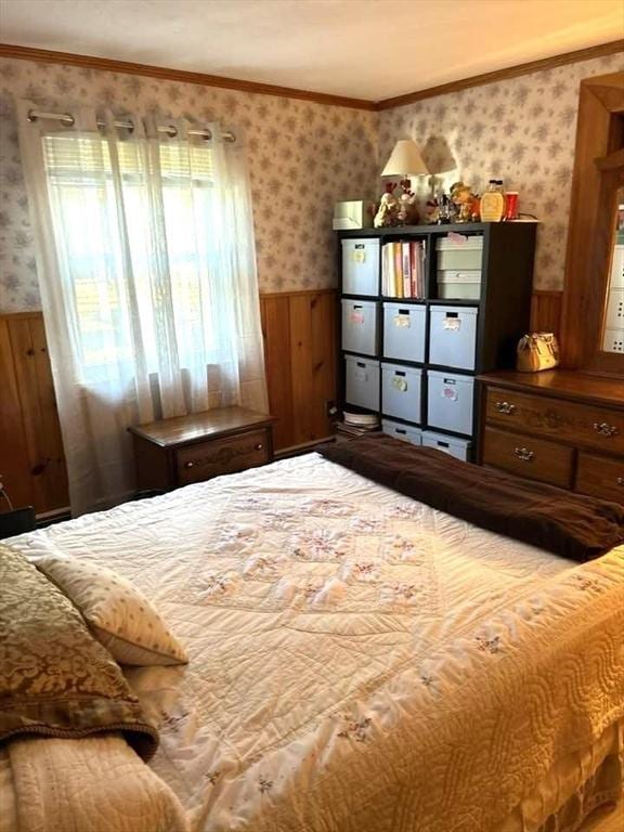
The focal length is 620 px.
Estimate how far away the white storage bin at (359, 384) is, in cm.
408.6
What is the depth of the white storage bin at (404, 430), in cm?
384.8
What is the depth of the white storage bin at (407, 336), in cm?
369.7
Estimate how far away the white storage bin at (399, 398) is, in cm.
379.1
